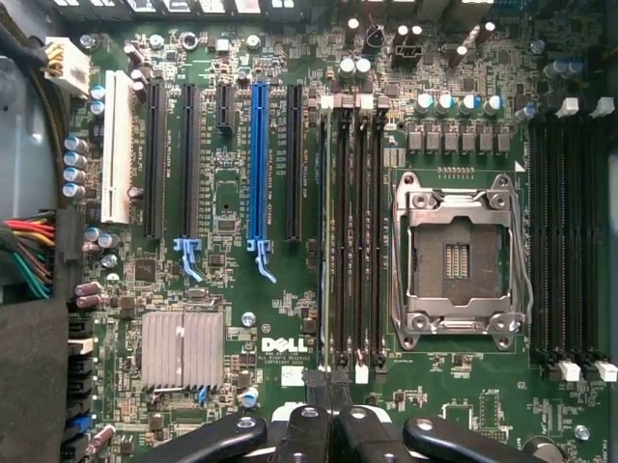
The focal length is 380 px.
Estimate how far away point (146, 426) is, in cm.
22.1
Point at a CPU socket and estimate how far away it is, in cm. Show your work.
Pixel: (458, 267)
Endpoints: (459, 189), (459, 334)
Apparent size = 334 - 189 = 145 px
Real size: about 8.4 cm
Distance from the camera = focal length * real size / apparent size = 380 * 8.4 / 145 = 22.0 cm
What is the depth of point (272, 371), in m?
0.223
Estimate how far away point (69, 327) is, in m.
0.199
